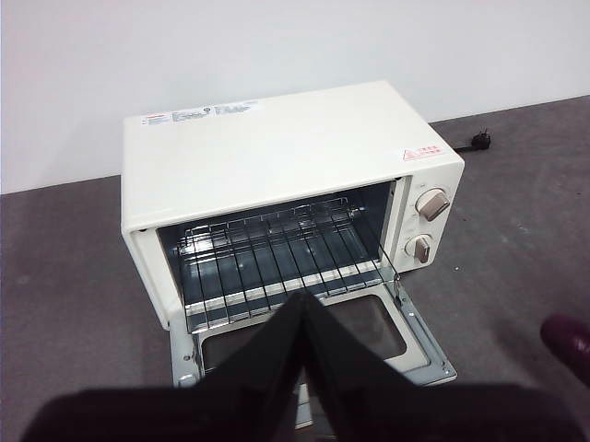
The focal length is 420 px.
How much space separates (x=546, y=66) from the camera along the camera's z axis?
88.8 cm

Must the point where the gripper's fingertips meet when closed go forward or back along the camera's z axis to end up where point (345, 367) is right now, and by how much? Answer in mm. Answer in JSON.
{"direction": "back", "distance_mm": 39}

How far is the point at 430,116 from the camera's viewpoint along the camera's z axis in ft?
2.95

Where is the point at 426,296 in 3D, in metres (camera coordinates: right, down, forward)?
(0.170, 0.103, 0.572)

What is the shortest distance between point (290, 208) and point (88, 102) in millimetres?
376

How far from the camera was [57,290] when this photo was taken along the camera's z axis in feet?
1.93

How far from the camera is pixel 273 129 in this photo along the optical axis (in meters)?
0.50

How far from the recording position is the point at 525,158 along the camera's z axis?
2.632 ft

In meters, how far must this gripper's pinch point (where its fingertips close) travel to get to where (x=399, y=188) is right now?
0.36

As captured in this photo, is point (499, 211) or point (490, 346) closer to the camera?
point (490, 346)

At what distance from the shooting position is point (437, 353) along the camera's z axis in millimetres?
463

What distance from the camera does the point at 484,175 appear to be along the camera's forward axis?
30.28 inches

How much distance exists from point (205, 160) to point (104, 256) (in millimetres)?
291

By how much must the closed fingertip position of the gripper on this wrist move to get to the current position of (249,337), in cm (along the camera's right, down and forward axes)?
(-6.7, 11.5, 39.8)

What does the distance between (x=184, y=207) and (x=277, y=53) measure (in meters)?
0.42

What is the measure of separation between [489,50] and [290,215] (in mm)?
538

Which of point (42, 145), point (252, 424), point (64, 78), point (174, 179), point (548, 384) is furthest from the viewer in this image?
point (42, 145)

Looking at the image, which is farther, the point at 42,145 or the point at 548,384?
the point at 42,145

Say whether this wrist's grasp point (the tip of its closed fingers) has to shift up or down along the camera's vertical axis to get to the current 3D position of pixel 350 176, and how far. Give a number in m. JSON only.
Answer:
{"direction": "up", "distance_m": 0.076}

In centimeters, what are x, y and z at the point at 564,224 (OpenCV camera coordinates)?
(41.9, 0.4, 67.2)

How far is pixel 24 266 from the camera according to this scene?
0.62m

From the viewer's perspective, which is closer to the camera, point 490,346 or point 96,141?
point 490,346

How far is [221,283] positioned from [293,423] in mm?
467

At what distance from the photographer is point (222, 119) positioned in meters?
0.52

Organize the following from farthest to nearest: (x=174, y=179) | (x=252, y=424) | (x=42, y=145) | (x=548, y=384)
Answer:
(x=42, y=145)
(x=548, y=384)
(x=174, y=179)
(x=252, y=424)

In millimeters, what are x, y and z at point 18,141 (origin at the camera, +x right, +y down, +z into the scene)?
(-468, -133, 694)

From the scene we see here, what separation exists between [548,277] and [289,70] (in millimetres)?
527
